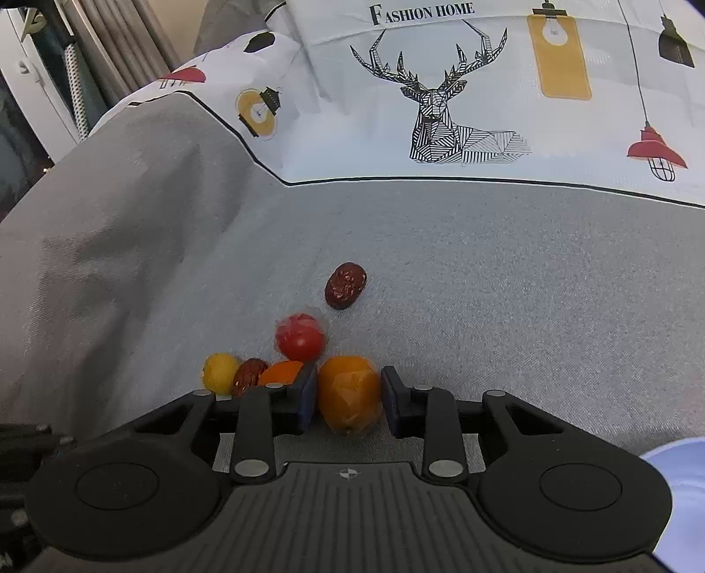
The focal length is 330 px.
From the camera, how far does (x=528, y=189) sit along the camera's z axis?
0.24 metres

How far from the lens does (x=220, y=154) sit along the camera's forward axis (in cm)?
29.4

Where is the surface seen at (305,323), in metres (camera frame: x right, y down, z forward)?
(-0.027, 0.017, 0.199)

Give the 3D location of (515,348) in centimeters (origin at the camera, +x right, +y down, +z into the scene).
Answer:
(9.5, 3.1, 17.1)

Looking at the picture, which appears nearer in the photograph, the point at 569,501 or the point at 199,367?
the point at 569,501

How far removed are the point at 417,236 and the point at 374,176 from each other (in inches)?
4.06

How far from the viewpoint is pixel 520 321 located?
180mm

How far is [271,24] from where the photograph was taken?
36.9 cm

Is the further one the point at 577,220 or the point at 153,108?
the point at 153,108

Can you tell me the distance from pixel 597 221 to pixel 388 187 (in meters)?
0.19

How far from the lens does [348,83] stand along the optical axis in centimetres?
36.6

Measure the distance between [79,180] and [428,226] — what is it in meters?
0.30

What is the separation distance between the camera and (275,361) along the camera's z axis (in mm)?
214

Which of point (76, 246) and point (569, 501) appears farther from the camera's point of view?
point (76, 246)

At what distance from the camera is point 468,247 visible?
22.7 cm

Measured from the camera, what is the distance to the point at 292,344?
0.626ft

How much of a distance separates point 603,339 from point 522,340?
54 mm

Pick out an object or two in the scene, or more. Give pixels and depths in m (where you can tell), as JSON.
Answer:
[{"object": "red tomato", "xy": [301, 337], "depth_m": 0.192}, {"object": "orange kumquat", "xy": [350, 392], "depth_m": 0.145}, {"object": "light blue plate", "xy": [678, 489]}, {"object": "yellow fruit", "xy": [220, 372], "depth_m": 0.195}]
